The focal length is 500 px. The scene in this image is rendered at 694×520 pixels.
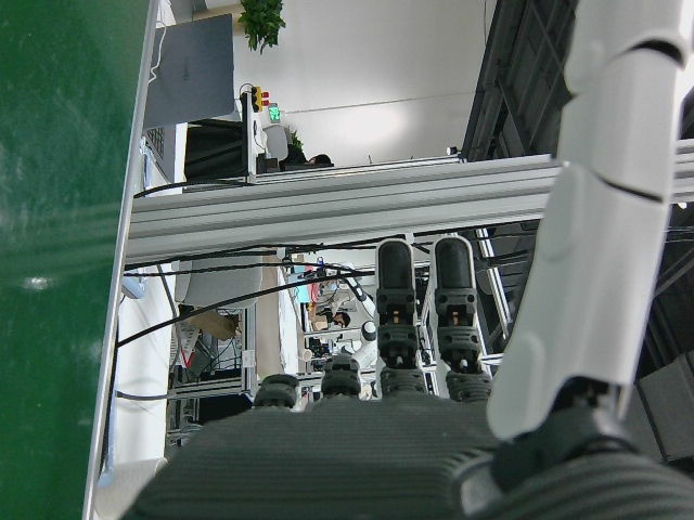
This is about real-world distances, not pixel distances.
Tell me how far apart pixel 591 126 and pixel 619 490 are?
51 mm

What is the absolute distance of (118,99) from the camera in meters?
0.349

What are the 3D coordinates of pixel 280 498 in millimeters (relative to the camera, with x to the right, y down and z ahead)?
(-11, 36, 78)

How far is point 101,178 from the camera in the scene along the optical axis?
309mm

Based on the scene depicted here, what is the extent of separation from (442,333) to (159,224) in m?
0.347

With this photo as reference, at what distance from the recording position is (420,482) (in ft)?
0.257

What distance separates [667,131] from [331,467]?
7.1 centimetres

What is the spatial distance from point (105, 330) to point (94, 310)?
0.018m

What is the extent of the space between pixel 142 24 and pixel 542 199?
1.291 ft

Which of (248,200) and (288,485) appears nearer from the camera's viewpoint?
(288,485)

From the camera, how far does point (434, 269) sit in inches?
9.18

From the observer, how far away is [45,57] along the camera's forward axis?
0.837ft

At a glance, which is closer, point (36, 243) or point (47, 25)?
point (36, 243)

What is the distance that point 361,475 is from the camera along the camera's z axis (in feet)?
0.263

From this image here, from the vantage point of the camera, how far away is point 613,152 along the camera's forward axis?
7.1cm

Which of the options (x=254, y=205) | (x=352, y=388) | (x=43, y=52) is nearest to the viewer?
(x=352, y=388)

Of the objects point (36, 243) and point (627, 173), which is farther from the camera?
point (36, 243)

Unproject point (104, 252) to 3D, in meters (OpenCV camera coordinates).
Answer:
(-0.148, -0.007, 0.304)

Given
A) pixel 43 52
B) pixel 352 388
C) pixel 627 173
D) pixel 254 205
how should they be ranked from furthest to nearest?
pixel 254 205, pixel 43 52, pixel 352 388, pixel 627 173

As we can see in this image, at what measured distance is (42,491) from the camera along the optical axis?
0.219 m

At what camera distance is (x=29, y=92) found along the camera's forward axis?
23.9cm

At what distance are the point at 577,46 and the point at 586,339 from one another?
50 mm

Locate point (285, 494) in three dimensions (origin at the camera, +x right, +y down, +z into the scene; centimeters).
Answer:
(-1.0, 3.6, 7.8)
